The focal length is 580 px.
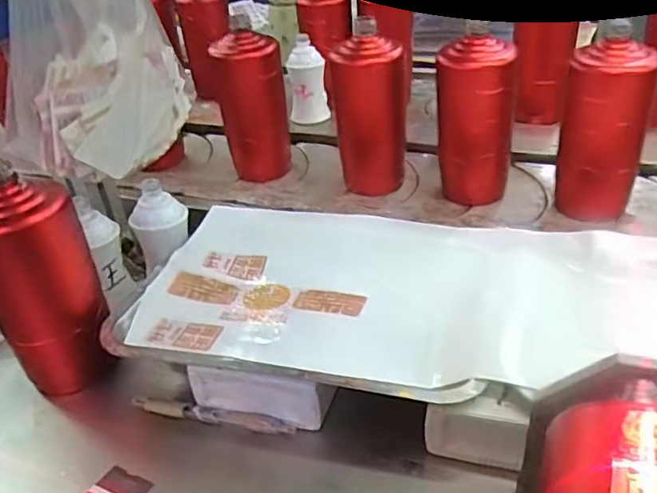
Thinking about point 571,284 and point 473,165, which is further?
point 473,165

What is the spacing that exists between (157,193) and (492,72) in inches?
13.89

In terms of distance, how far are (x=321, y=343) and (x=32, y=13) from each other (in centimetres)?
33.6

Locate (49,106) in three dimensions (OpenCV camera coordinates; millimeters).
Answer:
(-226, -114, 484)

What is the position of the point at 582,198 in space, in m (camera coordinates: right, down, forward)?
(0.266, -0.051, 0.600)

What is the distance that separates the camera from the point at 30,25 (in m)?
0.459

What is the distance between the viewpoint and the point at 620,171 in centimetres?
57.4

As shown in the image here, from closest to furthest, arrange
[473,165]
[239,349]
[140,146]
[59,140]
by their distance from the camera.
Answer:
[239,349] → [59,140] → [140,146] → [473,165]

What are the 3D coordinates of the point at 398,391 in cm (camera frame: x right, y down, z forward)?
(4.8, 9.8, 39.3)

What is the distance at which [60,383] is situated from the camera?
504mm

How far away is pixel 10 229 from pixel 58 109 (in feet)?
0.387

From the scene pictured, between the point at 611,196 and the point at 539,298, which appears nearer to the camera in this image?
the point at 539,298

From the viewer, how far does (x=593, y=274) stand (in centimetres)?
48.1

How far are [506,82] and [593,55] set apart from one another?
0.084m

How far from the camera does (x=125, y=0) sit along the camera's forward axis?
18.94 inches

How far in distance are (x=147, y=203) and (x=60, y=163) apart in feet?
0.299

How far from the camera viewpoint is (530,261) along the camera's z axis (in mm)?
500

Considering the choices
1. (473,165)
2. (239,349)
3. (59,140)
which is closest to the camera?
(239,349)

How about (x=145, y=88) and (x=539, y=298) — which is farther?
(x=145, y=88)

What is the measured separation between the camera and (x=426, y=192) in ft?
2.276

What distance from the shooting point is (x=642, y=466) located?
0.764ft

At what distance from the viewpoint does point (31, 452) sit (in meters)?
0.453

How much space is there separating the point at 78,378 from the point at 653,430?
17.33 inches
